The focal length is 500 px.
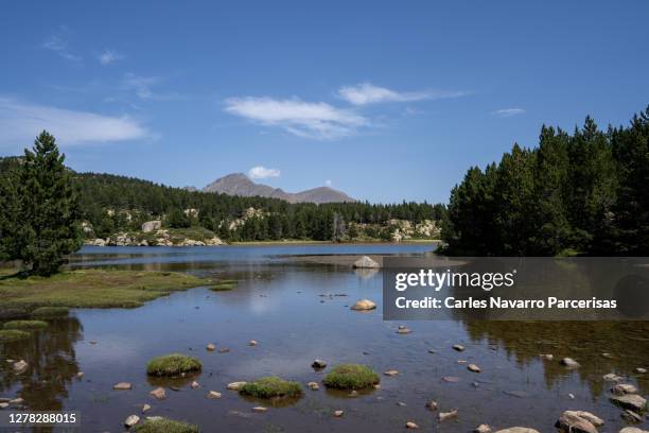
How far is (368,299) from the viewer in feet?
198

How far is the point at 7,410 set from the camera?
2269 centimetres

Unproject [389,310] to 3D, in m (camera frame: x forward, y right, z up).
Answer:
(53.66, 6.98, -10.04)

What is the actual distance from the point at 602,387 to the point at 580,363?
503 cm

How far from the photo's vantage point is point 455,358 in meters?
32.2

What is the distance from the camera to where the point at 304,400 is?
24.3 metres

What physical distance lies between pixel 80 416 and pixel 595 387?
81.1ft

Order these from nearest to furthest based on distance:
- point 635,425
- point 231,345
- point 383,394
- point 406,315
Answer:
point 635,425 → point 383,394 → point 231,345 → point 406,315

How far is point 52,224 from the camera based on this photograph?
75.2 metres

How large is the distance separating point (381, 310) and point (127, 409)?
109 feet

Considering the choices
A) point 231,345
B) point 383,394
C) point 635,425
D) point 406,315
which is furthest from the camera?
point 406,315

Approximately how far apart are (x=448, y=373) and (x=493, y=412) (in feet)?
21.5

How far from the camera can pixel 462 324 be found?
4478 cm

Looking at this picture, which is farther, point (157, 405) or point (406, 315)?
point (406, 315)

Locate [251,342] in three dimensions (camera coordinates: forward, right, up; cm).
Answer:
(3700, -536, -927)

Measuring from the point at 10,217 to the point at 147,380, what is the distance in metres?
56.9

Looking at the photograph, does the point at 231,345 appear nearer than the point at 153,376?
No

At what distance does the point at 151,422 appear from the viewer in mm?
20547

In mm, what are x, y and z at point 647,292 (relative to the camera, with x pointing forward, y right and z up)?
(59281, 38181, -8965)

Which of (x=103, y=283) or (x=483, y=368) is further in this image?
(x=103, y=283)

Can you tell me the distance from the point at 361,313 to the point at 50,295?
129 ft

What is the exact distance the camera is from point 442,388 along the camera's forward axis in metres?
25.8

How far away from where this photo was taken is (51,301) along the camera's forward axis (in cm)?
5759
